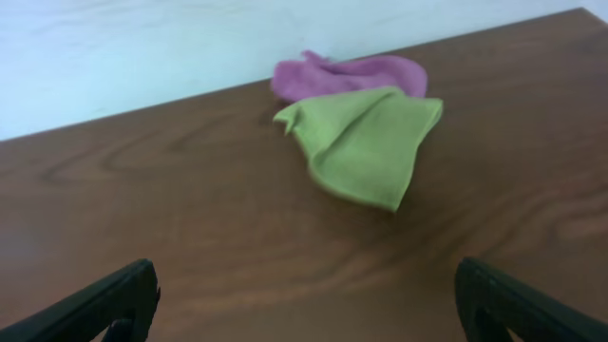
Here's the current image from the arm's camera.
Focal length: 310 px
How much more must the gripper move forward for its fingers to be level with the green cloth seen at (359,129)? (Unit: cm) Roughly 27.6 cm.
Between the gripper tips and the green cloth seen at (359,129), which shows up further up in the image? The green cloth seen at (359,129) is further up in the image.
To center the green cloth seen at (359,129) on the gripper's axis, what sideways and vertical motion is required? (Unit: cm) Shift 6.6 cm to the right and 3.6 cm down.
